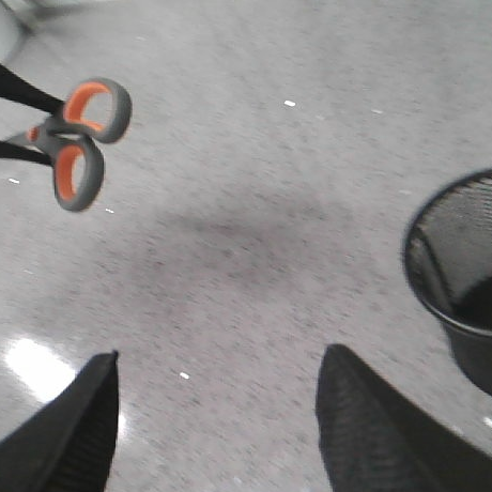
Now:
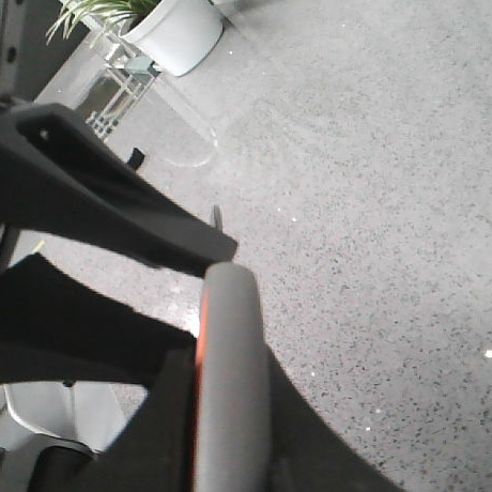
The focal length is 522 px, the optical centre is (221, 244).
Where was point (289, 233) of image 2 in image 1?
[107, 223]
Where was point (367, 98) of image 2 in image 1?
[165, 103]
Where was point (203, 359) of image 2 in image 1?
moved
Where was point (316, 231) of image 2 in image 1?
[129, 219]
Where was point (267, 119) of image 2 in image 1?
hidden
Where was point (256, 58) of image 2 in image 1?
[59, 64]
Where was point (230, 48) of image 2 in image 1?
[31, 53]
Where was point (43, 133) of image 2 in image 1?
moved
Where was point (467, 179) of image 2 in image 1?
[247, 166]
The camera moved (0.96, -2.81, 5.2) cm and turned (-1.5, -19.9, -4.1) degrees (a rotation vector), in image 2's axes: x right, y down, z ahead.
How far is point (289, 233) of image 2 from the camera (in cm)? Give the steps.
Same point in image 1: (107, 223)
Lens distortion: small
Without the rotation = (107, 223) rotated by (1.5, 19.9, 4.1) degrees = (293, 208)
Shift in y = 208 − 233 = -25 px
Pixels from centre = 208 − 244 = -36 px
Depth = (focal length × move down − pixels from centre × move ahead) ÷ shift = (522 × (-2.81) − (-36) × 5.2) ÷ (-25) = (-1466.82 − (-187.2)) ÷ (-25) = -1279.62 ÷ (-25) = 51.2 cm
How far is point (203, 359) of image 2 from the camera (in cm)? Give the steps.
Same point in image 1: it moved, so can't triangulate
Depth by eye ≈ 8.8 cm
